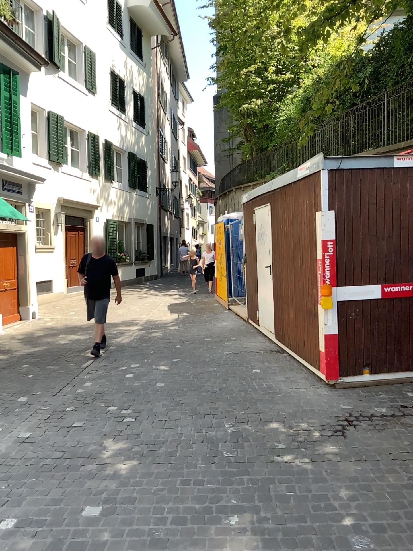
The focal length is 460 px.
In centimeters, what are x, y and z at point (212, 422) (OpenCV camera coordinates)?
(5, 132, 411)

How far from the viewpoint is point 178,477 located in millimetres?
3143

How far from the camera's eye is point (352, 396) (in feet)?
15.1

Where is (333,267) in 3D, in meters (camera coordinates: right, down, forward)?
(1.33, -0.07, 4.85)

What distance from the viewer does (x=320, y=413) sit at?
4191mm

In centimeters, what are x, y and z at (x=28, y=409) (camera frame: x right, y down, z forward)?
(-179, 134, 457)

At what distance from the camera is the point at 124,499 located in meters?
2.90

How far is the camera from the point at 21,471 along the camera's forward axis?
11.0ft

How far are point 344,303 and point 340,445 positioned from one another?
1.74m

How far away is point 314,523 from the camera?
259 cm

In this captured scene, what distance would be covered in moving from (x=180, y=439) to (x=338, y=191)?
296 cm

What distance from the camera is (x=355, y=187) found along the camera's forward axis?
4859 millimetres

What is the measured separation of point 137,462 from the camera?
3383mm

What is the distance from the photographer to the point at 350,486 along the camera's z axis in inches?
116

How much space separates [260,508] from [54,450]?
179 cm
